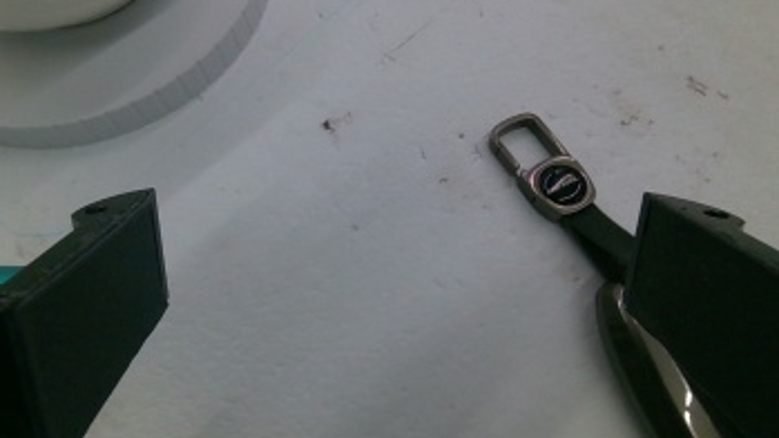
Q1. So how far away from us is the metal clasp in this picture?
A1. Approx. 16.9 centimeters

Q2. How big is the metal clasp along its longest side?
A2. Approx. 4.2 centimeters

